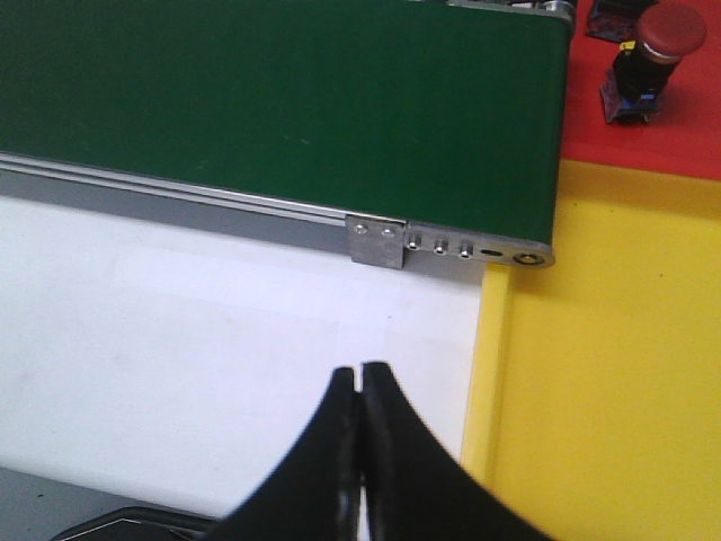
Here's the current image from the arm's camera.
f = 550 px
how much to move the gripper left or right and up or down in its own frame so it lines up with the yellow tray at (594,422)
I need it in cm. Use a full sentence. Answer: Aligning the claw with the yellow tray at (594,422) in the gripper frame takes 13.2cm to the right and 12.6cm down.
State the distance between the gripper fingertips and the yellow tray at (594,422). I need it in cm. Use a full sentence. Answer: Distance from the claw tips to the yellow tray at (594,422) is estimated at 24.4cm.
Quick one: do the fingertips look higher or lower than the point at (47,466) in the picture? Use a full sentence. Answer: In the picture, the fingertips appear higher than the point at (47,466).
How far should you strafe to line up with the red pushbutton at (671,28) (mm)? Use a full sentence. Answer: The side-to-side move that centers the gripper on the red pushbutton at (671,28) is 176mm to the right.
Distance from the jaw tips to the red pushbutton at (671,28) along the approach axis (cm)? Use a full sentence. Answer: The approach depth from the fingertips to the red pushbutton at (671,28) is about 23.8cm.
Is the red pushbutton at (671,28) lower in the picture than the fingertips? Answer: No.
